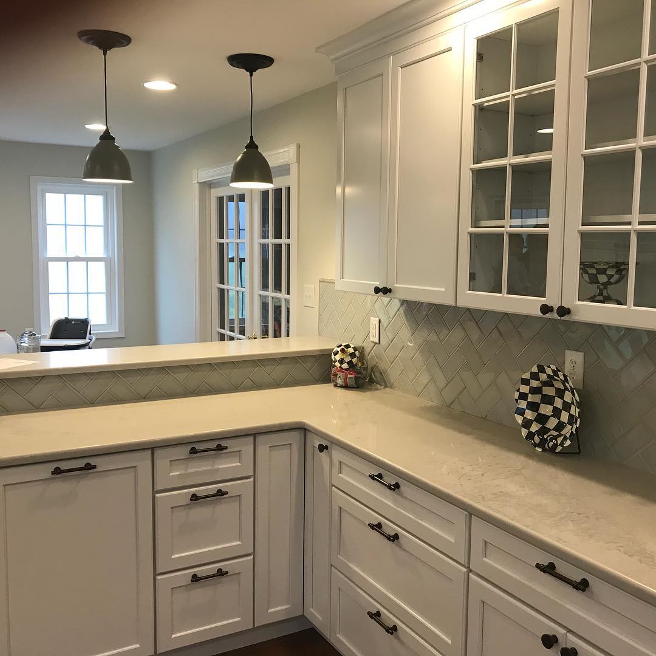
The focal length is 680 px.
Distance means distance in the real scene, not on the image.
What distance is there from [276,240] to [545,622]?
3080 mm

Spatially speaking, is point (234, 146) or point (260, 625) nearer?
point (260, 625)

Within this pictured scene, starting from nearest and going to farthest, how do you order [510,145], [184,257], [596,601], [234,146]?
1. [596,601]
2. [510,145]
3. [234,146]
4. [184,257]

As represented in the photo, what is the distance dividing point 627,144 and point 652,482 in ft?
2.96

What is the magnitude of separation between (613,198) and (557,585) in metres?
0.91

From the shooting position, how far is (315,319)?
12.2 feet

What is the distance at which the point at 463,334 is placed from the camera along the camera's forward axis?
2592 mm

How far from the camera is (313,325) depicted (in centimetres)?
373

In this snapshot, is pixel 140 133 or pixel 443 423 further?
pixel 140 133

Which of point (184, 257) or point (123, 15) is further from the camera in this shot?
point (184, 257)

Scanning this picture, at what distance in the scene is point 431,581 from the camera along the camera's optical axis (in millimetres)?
1889

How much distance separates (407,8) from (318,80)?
3.98 feet

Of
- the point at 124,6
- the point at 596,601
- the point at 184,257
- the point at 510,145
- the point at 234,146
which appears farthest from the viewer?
the point at 184,257

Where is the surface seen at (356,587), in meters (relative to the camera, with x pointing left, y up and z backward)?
(-0.10, -0.86, -2.25)

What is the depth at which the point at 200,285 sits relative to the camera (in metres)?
5.32

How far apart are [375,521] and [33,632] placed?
1.12m

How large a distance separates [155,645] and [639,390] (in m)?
1.78

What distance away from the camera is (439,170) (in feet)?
7.36

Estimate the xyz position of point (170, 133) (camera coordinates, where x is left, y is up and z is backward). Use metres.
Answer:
(1.20, 1.49, -5.21)

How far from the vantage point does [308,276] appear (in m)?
3.77

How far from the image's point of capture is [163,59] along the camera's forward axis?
3.08 m

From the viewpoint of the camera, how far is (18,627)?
6.90 ft

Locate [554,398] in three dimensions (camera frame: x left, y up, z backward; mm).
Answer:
(-673, -211, -2021)
